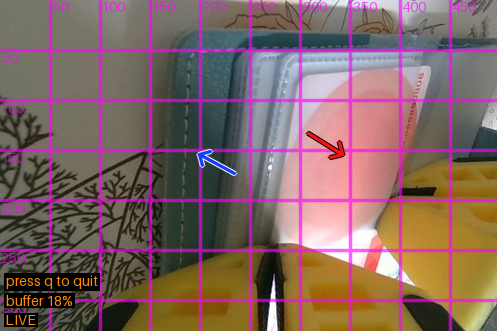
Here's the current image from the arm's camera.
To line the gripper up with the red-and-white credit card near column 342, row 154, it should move 0.8 inches right and 0.9 inches up.
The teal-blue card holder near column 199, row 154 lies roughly 1.5 inches from the fingertips.
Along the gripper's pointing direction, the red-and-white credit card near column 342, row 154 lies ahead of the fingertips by 0.5 inches.
